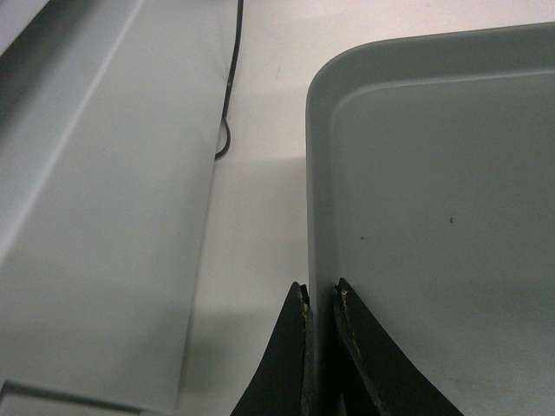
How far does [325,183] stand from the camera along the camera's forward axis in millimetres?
127

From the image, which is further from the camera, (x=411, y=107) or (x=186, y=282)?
(x=186, y=282)

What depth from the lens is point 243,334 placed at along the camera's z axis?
192mm

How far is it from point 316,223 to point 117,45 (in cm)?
10.0

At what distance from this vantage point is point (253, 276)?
0.211 m

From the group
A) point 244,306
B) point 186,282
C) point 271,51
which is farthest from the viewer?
point 271,51

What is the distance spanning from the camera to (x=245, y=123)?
284mm

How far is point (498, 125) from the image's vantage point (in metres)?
0.131

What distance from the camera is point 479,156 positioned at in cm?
12.6

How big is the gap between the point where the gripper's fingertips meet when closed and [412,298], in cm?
3.1

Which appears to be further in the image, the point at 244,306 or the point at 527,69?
the point at 244,306

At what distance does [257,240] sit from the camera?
0.734ft

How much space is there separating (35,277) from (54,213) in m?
0.018

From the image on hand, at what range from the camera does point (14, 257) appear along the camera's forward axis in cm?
8.4

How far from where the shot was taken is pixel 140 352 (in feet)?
0.419

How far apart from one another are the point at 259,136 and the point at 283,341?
21.8 centimetres

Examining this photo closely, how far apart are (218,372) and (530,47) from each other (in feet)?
0.671

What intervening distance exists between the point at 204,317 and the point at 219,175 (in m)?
0.106

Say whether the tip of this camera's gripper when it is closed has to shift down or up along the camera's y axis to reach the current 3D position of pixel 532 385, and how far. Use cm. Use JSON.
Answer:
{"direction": "down", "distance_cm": 2.1}

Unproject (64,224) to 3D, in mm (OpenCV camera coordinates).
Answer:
(-61, 3, 98)

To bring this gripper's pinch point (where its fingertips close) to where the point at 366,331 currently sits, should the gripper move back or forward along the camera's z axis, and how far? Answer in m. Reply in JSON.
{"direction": "back", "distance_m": 0.023}

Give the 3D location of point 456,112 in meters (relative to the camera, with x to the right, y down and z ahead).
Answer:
(0.069, -0.040, 0.137)

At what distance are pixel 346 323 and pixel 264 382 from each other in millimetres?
25

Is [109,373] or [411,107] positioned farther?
[411,107]

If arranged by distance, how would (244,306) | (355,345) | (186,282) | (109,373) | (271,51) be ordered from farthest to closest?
(271,51)
(244,306)
(186,282)
(109,373)
(355,345)

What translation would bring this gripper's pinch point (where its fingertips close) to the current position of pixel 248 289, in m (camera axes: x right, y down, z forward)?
(-0.029, 0.022, 0.107)

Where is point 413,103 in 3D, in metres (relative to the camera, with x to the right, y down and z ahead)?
(0.054, -0.045, 0.143)
